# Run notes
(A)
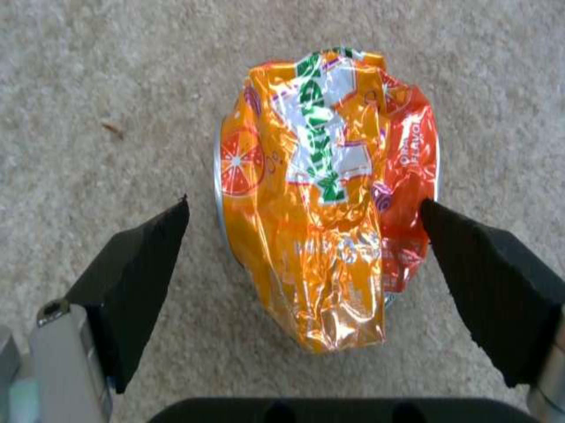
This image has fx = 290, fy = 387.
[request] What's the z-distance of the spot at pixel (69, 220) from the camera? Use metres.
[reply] 0.142 meters.
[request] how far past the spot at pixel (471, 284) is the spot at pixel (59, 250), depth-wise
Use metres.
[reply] 0.046 meters.
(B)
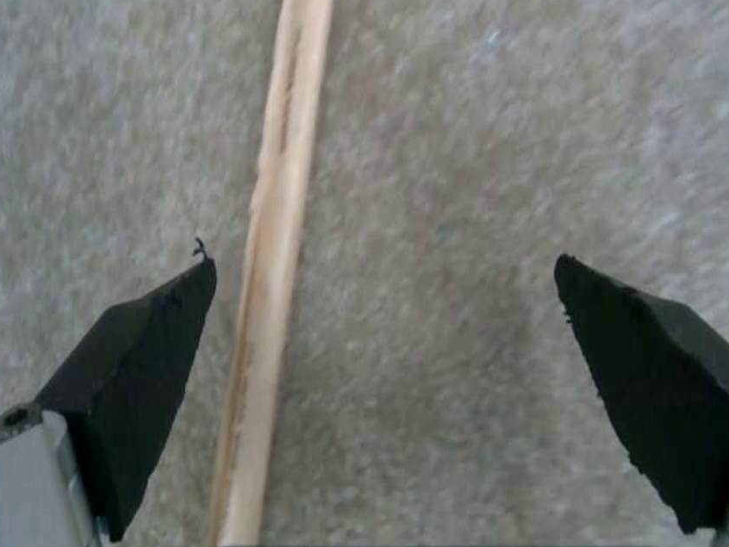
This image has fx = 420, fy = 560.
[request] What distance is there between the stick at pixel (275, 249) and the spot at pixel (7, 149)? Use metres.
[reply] 0.126 meters.
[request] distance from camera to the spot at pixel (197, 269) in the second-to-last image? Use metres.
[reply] 0.140 meters.
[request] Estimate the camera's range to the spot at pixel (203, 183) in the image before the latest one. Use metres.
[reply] 0.145 meters.
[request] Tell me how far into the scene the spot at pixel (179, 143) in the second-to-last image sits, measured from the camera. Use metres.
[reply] 0.146 meters.
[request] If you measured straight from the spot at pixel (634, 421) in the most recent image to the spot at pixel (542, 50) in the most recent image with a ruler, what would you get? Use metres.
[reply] 0.102 meters.
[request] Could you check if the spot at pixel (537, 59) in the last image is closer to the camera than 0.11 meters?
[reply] Nope.
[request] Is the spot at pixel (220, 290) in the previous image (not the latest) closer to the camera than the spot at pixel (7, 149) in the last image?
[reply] Yep.
